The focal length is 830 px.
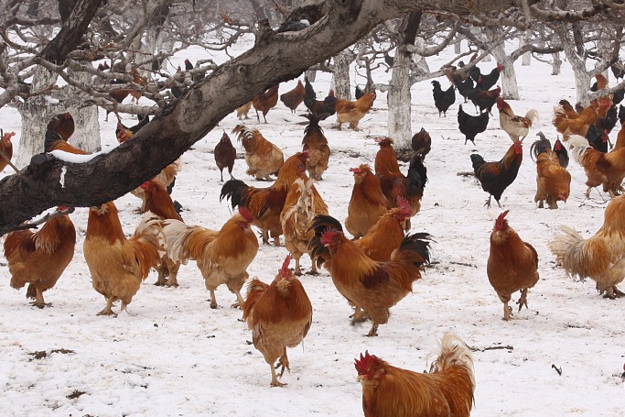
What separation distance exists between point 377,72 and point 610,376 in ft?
135

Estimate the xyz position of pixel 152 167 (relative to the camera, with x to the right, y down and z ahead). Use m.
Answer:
(-0.84, -0.21, 4.55)

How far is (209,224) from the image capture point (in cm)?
1280

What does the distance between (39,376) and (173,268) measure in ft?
11.5

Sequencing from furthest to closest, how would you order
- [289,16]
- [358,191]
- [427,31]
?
[427,31], [358,191], [289,16]

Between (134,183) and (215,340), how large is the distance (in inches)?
139

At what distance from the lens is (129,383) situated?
21.2ft

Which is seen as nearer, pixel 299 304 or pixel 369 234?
pixel 299 304

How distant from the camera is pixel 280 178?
37.9 ft

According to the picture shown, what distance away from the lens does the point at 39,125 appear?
13516 millimetres

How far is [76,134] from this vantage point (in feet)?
50.4

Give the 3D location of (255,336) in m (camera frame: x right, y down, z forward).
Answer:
(-0.45, 1.03, 6.75)

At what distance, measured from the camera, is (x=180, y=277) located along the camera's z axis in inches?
424

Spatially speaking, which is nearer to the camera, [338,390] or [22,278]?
[338,390]

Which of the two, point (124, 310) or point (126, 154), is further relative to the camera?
point (124, 310)

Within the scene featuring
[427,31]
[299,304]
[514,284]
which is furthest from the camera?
[427,31]

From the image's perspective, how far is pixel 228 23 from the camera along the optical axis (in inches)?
290

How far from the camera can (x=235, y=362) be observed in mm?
7327

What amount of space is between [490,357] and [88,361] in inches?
134

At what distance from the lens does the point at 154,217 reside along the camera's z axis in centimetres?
976

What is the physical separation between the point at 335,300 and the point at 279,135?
12.3 metres

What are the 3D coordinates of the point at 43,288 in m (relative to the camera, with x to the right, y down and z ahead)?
(-2.73, 0.82, 8.83)

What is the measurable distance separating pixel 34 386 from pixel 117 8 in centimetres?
1280
